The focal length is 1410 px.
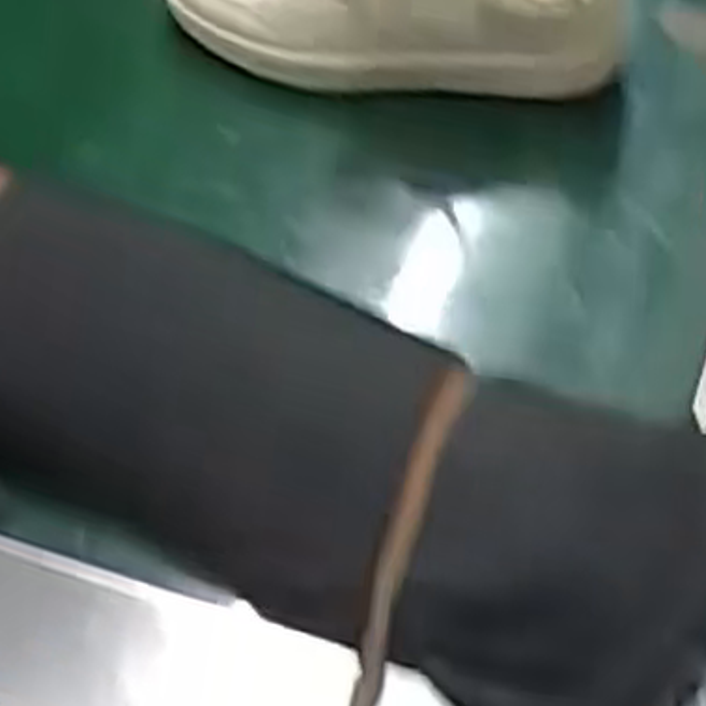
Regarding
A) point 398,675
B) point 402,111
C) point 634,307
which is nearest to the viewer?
point 398,675

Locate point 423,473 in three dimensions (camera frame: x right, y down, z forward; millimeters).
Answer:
(31, 54, 629)

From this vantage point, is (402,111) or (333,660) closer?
(333,660)

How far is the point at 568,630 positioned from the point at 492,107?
1.177 ft

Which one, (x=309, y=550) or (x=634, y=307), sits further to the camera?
(x=634, y=307)

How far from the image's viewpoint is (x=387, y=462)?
0.630 meters

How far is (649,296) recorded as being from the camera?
745 millimetres

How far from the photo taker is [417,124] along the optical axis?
84.4 centimetres

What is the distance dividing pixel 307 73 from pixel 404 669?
1.208 ft

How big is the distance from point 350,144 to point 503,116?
0.306 ft

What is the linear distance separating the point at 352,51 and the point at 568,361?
21.3 cm

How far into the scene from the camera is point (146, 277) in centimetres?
65.5

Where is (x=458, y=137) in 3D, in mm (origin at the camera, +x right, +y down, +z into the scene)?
(64, -129, 855)

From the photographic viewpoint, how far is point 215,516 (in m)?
0.647

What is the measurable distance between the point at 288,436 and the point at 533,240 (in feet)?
0.797

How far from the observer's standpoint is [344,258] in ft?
2.619

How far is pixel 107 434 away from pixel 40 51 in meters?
0.301

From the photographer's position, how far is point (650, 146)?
827mm

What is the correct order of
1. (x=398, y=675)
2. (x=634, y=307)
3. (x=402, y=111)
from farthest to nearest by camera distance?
(x=402, y=111) → (x=634, y=307) → (x=398, y=675)

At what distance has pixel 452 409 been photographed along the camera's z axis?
0.650 m

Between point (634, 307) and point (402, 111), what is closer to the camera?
point (634, 307)

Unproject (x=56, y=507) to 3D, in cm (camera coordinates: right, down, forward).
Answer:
(-13.8, 7.3, 66.8)

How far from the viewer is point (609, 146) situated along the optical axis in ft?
2.765
